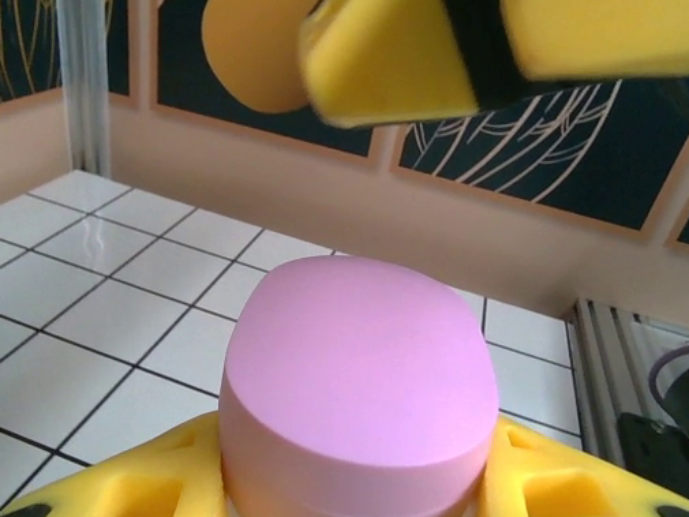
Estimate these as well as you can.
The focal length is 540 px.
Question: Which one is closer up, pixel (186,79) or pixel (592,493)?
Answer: pixel (592,493)

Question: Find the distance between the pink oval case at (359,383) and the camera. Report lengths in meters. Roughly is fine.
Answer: 0.07

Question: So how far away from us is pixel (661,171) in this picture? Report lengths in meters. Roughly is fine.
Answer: 0.63

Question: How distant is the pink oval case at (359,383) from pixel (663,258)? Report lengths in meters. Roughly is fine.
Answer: 0.72

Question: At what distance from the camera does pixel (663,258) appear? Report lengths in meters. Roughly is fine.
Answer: 0.67

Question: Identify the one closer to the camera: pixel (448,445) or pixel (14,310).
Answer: pixel (448,445)

